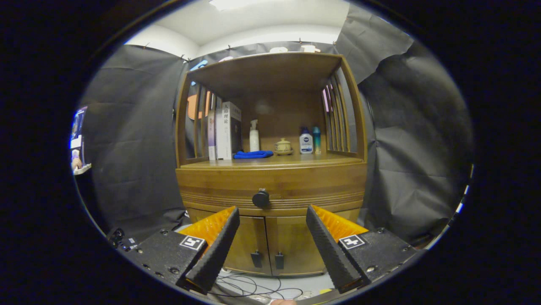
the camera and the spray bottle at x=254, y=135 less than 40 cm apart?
No
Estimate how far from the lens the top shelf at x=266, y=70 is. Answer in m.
Around 0.404 m
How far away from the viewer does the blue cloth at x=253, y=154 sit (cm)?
Around 53.7 cm
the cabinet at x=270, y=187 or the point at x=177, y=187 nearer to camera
The cabinet at x=270, y=187
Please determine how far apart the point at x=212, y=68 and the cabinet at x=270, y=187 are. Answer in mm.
Around 478 mm
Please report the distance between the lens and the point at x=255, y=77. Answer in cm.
Around 46.3 cm
